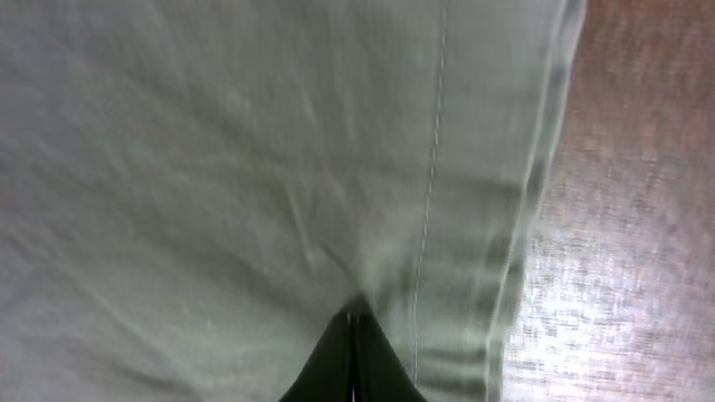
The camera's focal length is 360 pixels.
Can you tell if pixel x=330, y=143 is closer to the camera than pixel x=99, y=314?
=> Yes
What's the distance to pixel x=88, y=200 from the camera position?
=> 9.5 centimetres
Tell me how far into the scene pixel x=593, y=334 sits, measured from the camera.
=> 9.0 centimetres
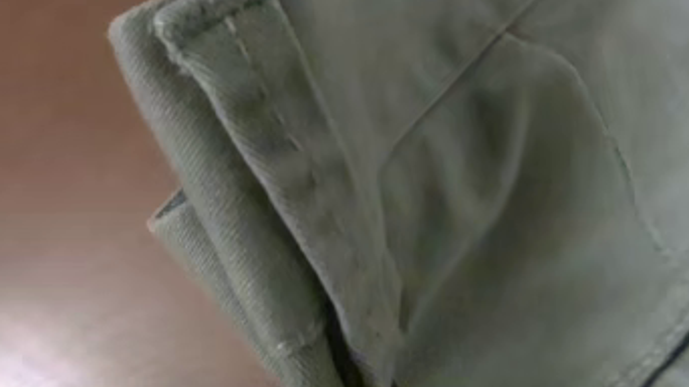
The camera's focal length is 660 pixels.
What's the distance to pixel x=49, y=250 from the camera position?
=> 24.4 centimetres
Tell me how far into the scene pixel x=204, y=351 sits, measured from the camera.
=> 22.0 centimetres
